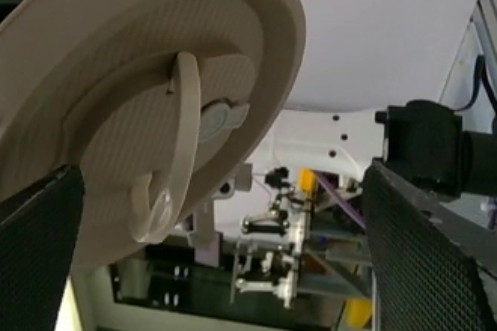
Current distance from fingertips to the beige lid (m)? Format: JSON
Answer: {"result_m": 0.040}
